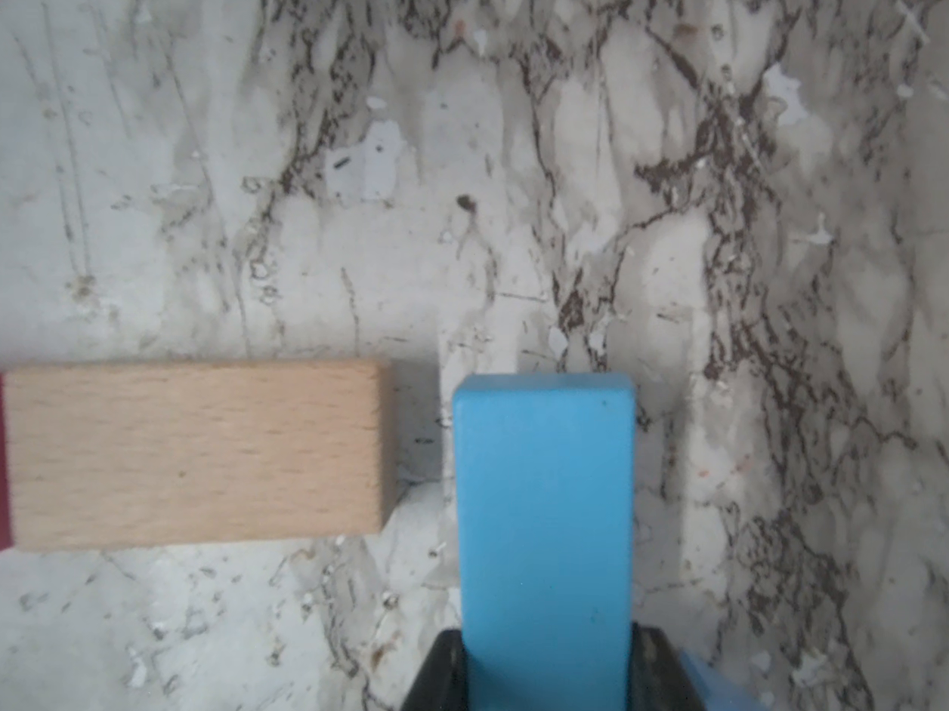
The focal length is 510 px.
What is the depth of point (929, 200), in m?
0.116
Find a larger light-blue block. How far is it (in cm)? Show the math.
Location: (541, 429)
Endpoints: (459, 555), (631, 555)
Apparent size = 631 - 459 = 172 px
Actual size ≈ 2.9 cm
Distance = focal length · actual size / apparent size = 510 · 2.9 / 172 = 8.6 cm
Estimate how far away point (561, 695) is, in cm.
8.8
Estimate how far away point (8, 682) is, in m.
0.098
